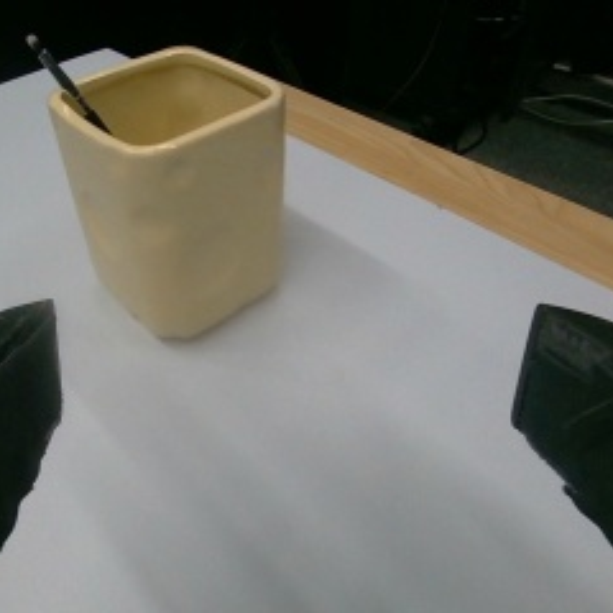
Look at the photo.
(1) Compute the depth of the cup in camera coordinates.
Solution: About 211 mm
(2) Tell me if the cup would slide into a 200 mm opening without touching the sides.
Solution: Yes
